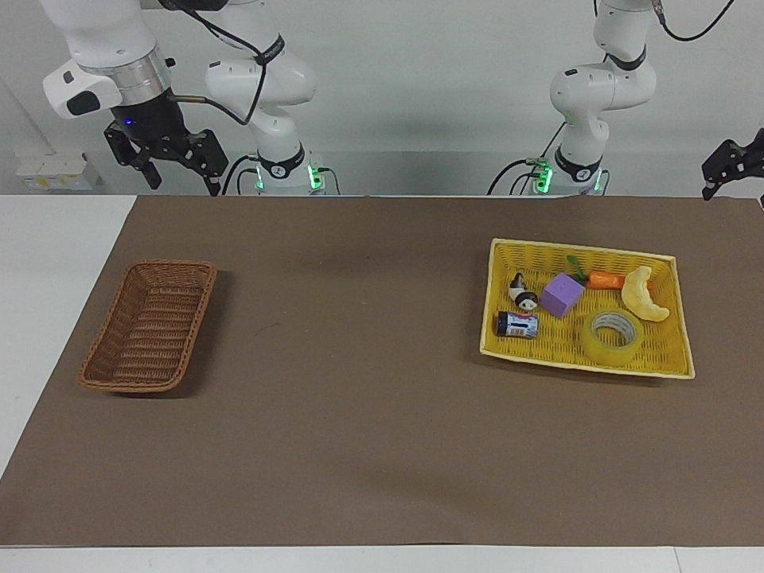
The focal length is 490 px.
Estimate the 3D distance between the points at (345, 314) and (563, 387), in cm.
46.6
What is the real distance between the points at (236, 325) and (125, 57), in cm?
59.8
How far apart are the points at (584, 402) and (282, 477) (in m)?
0.56
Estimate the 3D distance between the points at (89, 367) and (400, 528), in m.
0.63
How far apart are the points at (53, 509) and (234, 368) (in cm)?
35.1
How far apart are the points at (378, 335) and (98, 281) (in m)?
0.64
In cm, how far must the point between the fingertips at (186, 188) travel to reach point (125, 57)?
22.2
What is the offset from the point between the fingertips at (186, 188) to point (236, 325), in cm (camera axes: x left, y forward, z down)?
4.0, 30.2, 22.4
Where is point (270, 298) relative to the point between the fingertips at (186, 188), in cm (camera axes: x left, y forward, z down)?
-1.8, 34.5, 16.9
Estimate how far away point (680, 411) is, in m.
0.92
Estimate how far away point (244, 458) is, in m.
0.86
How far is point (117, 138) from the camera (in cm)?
64.2
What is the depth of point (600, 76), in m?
1.10
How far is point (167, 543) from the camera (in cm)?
77.7
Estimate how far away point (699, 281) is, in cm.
109.9
